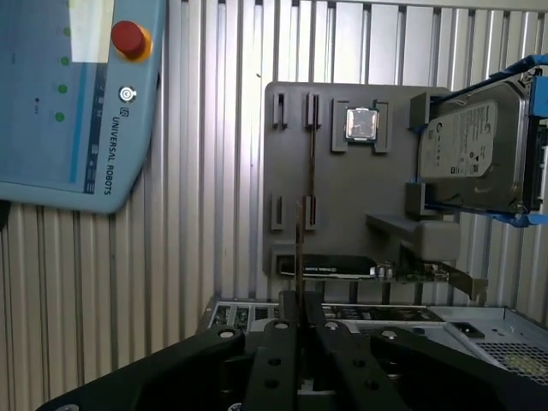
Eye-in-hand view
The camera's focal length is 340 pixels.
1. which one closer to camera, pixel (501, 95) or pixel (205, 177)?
Pixel (501, 95)
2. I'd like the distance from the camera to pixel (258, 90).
~37.2 centimetres
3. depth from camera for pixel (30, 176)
~34.1 centimetres
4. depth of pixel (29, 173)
~34.1 centimetres
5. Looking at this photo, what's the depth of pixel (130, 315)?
~39.0 centimetres
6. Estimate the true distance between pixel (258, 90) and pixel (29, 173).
~25.2 centimetres
